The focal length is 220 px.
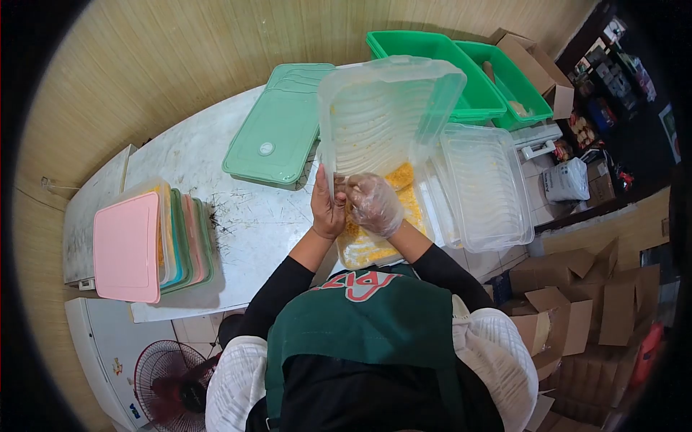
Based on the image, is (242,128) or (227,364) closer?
(227,364)

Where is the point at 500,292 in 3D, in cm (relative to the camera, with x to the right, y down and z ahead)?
(112.0, 55.2, 130.2)

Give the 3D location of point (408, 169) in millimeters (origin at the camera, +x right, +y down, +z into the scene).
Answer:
(135, -112, 488)

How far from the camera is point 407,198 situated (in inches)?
20.69

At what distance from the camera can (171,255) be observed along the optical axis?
303 mm

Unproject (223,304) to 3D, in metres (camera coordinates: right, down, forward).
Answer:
(-0.312, 0.213, 0.451)

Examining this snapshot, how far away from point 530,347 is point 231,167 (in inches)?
51.70

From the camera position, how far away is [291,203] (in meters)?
0.515

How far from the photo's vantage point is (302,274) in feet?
1.329

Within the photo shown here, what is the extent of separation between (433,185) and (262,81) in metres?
0.757

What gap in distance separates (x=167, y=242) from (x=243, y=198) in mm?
241

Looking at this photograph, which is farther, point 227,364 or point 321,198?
point 321,198

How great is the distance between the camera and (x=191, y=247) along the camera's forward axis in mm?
382

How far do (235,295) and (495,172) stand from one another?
71.9 centimetres

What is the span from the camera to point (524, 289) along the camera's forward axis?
3.590 ft

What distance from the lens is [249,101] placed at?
1.897 ft

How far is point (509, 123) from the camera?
0.531m

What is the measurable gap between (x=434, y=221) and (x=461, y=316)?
317mm

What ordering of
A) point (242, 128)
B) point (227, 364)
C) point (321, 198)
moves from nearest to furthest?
point (227, 364) → point (321, 198) → point (242, 128)

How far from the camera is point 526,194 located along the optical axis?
430 mm

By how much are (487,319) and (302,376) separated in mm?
245

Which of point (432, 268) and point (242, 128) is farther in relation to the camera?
point (242, 128)

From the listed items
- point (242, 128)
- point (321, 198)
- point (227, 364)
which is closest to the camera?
point (227, 364)
